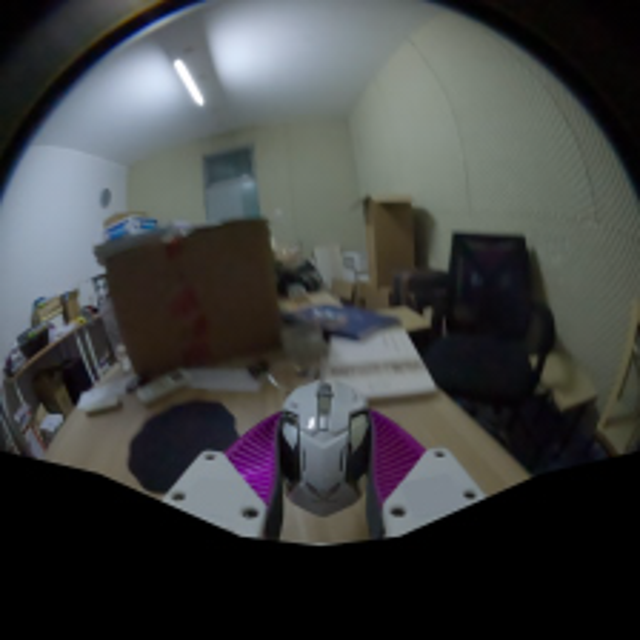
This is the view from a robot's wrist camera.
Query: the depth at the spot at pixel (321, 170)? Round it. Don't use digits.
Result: three hundred forty centimetres
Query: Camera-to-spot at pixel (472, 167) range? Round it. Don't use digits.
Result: one hundred twenty centimetres
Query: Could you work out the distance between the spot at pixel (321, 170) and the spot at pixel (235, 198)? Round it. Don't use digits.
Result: one hundred forty centimetres
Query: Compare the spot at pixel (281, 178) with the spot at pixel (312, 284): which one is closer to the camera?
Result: the spot at pixel (312, 284)
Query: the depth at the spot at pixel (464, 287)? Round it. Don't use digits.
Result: one hundred seventeen centimetres
